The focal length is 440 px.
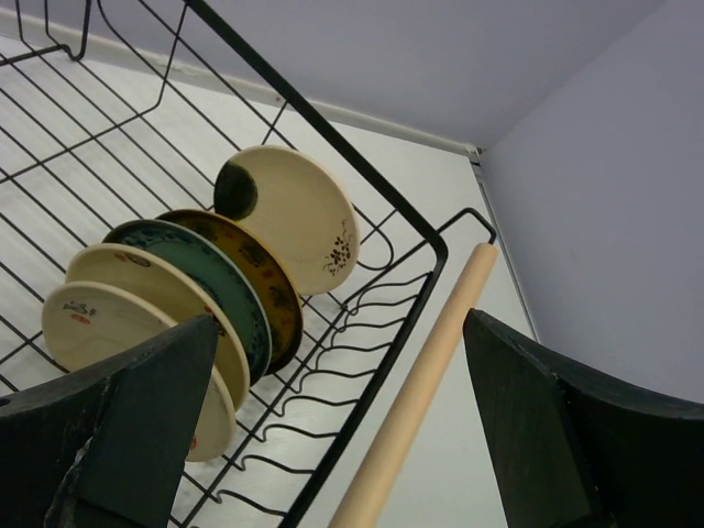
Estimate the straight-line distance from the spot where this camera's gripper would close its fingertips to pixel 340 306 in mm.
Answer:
311

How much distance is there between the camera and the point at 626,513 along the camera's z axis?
0.213 ft

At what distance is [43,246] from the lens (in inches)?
13.53

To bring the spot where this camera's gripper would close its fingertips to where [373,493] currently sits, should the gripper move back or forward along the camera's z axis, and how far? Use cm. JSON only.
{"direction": "forward", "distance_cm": 5.1}

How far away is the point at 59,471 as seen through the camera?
71 mm

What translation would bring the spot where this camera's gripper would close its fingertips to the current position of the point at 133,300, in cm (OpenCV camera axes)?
(-12.0, 0.0, 9.6)

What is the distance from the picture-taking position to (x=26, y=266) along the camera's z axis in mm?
333

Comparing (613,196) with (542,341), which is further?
(542,341)

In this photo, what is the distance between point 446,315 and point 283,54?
16.18 inches

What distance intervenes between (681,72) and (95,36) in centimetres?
68.2

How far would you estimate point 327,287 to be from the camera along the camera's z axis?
0.414 meters

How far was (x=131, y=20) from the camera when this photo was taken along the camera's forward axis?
0.437m

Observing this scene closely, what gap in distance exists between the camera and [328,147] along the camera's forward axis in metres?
0.574

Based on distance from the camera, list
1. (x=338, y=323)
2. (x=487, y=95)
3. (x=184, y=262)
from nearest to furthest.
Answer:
(x=184, y=262)
(x=338, y=323)
(x=487, y=95)

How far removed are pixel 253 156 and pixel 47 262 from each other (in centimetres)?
18.4

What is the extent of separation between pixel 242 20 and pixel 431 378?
0.444m

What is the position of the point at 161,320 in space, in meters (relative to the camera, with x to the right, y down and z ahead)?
(-0.110, 0.031, 0.246)

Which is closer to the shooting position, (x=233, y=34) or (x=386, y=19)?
(x=233, y=34)

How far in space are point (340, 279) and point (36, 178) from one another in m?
0.272

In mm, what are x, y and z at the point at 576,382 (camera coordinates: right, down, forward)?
(43, 22, 84)

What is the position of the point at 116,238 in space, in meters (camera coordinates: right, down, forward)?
(-0.165, -0.020, 0.298)

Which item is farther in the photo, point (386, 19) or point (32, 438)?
point (386, 19)

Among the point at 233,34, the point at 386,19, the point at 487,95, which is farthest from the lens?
the point at 487,95

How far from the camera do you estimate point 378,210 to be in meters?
0.572

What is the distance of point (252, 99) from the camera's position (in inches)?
21.66

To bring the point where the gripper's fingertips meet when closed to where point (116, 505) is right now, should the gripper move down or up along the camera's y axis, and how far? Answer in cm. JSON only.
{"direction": "down", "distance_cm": 2.9}

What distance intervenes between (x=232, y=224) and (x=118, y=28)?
303mm
